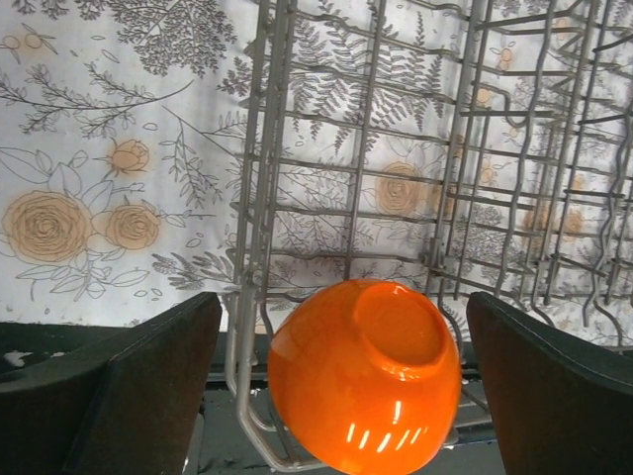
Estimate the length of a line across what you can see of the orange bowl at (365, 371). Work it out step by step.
True size ≈ 10.3 cm
Edge pixels: (269, 377), (461, 377)
Size in the image = 461 − 269 = 192 px
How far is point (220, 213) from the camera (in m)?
0.261
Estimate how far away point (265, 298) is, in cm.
27.8
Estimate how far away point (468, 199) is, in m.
0.325
